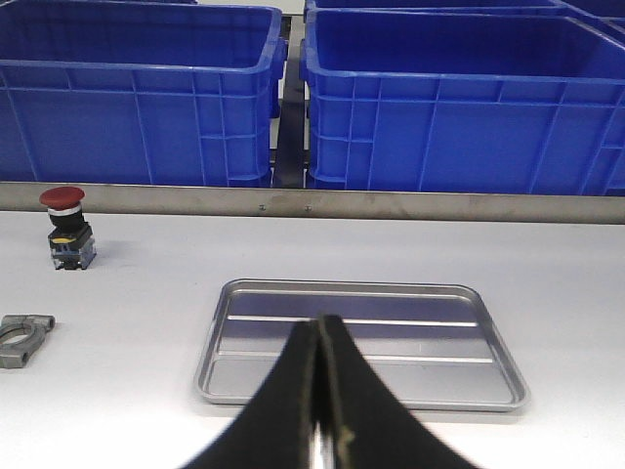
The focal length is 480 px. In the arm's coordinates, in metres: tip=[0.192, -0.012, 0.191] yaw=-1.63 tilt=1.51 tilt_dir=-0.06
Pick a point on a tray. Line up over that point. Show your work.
Tray: at (431, 339)
Spot straight below the gripper: below the picture
Error right in the picture: about 0.101 m
Error up in the picture: about 0.231 m
Picture right, in the arm's axes = (cos(yaw), sin(yaw)) = (cos(-1.63), sin(-1.63)) = (-0.059, -0.998)
Picture up, in the arm's axes = (-sin(yaw), cos(yaw)) = (0.998, -0.059)
Move = error right * picture right + error up * picture up = 0.101 * (-0.059, -0.998) + 0.231 * (0.998, -0.059) = (0.225, -0.114) m
Goal = tip + move = (0.192, -0.012) + (0.225, -0.114) = (0.417, -0.126) m
Length of the move = sqrt(0.225^2 + (-0.114)^2) = 0.252 m
Lined up before moving (within 0.02 m)? 0.252 >= 0.02, so no
